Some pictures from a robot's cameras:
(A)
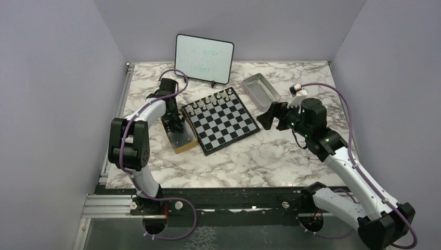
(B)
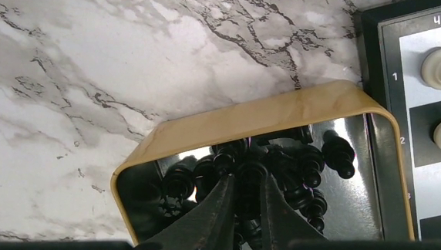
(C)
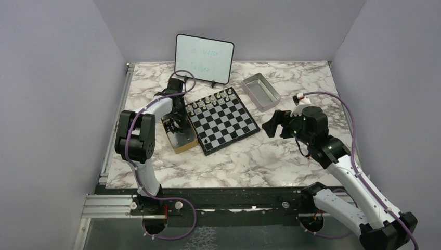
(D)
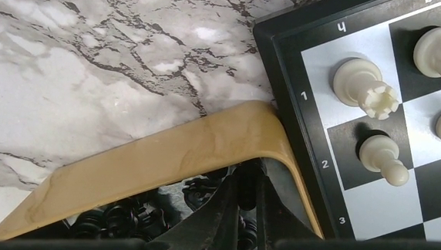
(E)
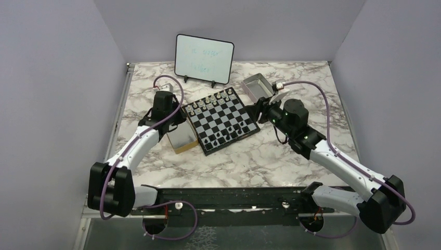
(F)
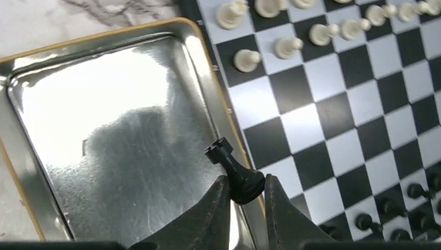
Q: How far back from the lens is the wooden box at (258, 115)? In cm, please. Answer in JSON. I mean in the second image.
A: {"value_cm": 14.2}
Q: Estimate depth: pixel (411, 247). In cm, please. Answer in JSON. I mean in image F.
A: {"value_cm": 3.1}
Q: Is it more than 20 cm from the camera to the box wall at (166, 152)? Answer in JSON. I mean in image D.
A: {"value": false}
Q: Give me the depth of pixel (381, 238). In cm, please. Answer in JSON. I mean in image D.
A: {"value_cm": 14.9}
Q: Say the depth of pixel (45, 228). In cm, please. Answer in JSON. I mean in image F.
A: {"value_cm": 19.6}
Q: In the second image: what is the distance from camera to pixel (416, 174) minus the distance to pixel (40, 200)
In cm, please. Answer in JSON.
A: {"value_cm": -5.4}
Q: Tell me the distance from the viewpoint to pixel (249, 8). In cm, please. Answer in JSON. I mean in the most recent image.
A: {"value_cm": 24.2}
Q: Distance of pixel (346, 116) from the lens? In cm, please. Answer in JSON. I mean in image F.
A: {"value_cm": 26.7}
